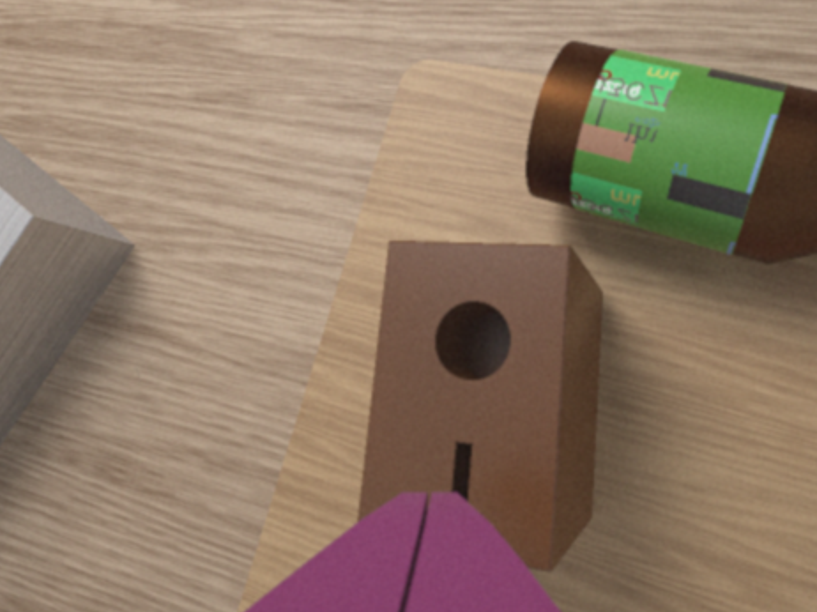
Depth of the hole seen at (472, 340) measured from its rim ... 2.4cm
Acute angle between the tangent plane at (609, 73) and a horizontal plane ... 22°
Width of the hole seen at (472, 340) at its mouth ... 1.9cm
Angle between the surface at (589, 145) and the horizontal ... 29°
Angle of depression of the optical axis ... 67°
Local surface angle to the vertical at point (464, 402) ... 90°
